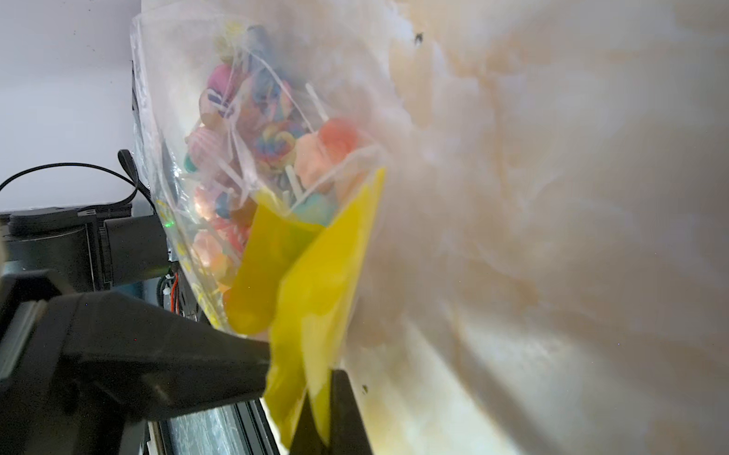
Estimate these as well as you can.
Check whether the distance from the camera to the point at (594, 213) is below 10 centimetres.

Yes

